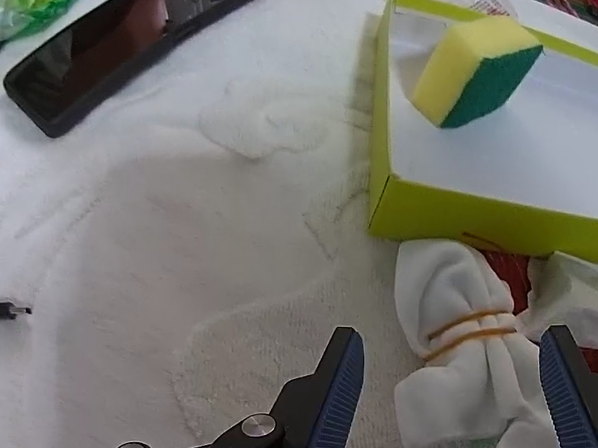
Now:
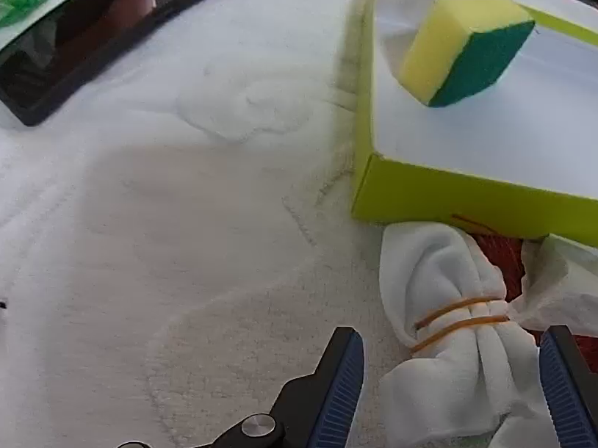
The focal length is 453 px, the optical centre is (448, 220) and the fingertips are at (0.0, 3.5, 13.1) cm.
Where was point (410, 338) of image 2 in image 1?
[423, 348]
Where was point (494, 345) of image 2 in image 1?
[501, 355]
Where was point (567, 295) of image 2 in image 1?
[570, 309]
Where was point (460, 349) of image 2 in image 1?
[470, 358]
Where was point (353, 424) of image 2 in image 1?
[358, 426]
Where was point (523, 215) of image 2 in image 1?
[530, 233]
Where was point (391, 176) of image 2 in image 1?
[406, 196]
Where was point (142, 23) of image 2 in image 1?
[164, 41]
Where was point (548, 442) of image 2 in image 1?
[550, 445]
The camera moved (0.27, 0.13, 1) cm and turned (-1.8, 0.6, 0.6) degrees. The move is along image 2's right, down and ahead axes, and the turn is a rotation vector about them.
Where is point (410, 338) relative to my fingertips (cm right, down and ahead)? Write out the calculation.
In image 1: (423, 348)
Lens distortion: too large to triangulate
Depth by eye ≈ 13.8 cm
Right of the camera = (x − centre x) × depth ÷ focal length = (410 − 448) × 13.8 ÷ 453 = -1.2 cm
Down from the camera = (y − centre y) × depth ÷ focal length = (338 − 220) × 13.8 ÷ 453 = 3.6 cm
Offset = (right, down, depth) − fingertips = (-1.2, 3.6, 13.8) − (0.0, 3.5, 13.1) = (-1.2, 0.1, 0.7) cm
Between the fingers? maybe
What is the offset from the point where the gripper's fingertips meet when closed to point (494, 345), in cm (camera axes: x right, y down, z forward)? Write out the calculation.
In image 1: (501, 355)
Lens distortion: small
Corrected for the turn = (501, 355) rotated by (1.8, -0.6, -0.6) degrees = (497, 339)
Parallax in y = 339 − 345 = -6 px, too small to triangulate
Depth by eye ≈ 12.8 cm
Right of the camera ≈ 1.3 cm
Down from the camera ≈ 3.7 cm
Offset = (right, down, depth) − fingertips = (1.3, 3.7, 12.8) − (0.0, 3.5, 13.1) = (1.3, 0.2, -0.3) cm
Between the fingers? yes
